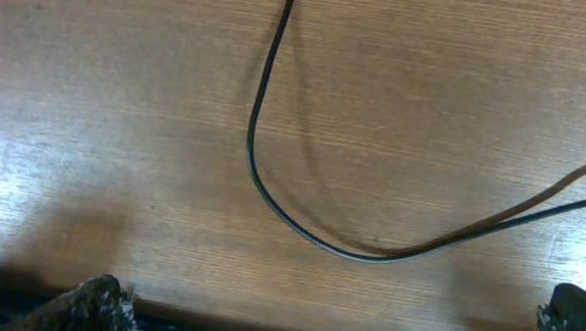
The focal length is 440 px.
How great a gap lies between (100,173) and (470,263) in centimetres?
27.2

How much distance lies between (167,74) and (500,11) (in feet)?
0.73

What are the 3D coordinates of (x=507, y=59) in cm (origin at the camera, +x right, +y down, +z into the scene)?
(13.5, -6.6, 26.2)

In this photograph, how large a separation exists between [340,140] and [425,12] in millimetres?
98

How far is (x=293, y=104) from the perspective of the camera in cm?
29.8

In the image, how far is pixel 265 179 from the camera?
31.4 centimetres

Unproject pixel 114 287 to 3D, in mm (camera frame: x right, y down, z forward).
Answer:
(-37, 25, 98)

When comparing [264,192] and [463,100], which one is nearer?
[463,100]

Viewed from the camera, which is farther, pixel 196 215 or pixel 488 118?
pixel 196 215

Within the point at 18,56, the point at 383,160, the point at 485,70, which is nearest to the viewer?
the point at 485,70

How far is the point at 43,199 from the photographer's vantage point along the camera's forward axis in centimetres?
35.6

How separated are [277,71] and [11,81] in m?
0.20

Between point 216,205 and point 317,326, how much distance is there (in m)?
0.12

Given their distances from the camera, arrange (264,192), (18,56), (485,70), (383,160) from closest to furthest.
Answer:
(485,70) < (383,160) < (264,192) < (18,56)

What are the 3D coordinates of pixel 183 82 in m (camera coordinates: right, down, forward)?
(-0.074, -0.057, 0.312)

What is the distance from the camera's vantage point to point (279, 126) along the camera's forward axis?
0.30 metres

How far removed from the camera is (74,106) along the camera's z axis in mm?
333

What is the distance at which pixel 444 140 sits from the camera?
0.28 m

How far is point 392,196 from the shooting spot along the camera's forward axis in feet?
0.97

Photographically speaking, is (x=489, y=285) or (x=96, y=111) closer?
(x=489, y=285)

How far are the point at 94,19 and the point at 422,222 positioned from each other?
26.5 centimetres

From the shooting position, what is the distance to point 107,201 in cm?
34.5

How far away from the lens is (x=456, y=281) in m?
0.30
